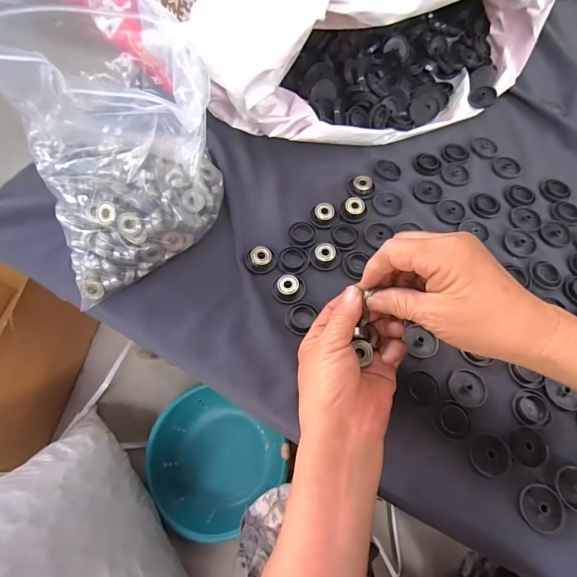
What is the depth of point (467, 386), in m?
0.332
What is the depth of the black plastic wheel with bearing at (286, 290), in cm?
37.6
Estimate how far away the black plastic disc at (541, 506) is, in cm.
29.9
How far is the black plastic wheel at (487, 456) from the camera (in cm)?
30.8
